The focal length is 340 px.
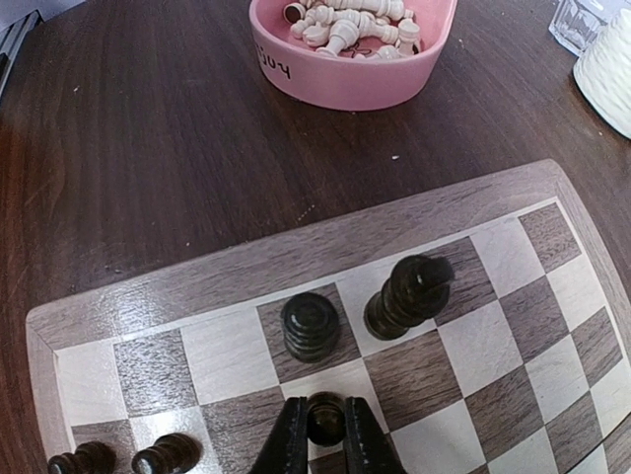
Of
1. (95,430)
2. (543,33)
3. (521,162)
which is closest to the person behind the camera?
(95,430)

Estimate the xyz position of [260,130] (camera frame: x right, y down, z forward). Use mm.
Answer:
(-34, -58, 181)

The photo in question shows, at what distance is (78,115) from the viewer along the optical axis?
0.614 ft

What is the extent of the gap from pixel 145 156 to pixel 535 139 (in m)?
0.252

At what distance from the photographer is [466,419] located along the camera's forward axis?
103mm

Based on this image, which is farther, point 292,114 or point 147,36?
point 147,36

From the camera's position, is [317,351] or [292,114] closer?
[317,351]

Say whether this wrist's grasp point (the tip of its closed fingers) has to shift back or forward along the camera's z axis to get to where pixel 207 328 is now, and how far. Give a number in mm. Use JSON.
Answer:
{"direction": "forward", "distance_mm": 23}

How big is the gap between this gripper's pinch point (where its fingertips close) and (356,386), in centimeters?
2.0

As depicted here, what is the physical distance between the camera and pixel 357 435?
0.231ft

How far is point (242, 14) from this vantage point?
0.767ft

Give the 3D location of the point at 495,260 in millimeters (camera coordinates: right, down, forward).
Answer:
(75, 11, 129)

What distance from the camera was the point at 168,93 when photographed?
193 millimetres

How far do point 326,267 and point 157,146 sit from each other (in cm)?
12.7

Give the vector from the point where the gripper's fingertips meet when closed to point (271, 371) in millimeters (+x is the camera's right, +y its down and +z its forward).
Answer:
(-19, -7, 18)

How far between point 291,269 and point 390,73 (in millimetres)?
116

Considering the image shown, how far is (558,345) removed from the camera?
114 mm

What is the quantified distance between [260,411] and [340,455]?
3.2cm

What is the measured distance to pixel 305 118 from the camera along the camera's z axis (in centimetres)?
18.6

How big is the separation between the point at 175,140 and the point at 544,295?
208 mm

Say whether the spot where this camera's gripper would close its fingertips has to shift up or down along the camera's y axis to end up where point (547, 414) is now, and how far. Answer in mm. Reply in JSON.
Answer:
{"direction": "down", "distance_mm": 20}

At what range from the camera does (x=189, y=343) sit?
0.367ft

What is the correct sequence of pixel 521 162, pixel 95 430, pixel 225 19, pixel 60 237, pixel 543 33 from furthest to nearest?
pixel 543 33, pixel 225 19, pixel 521 162, pixel 60 237, pixel 95 430

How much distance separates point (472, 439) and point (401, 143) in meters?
0.152

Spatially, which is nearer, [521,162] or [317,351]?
[317,351]

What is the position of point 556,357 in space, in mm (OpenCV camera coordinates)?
(101, 53, 112)

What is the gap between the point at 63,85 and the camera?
20.2 cm
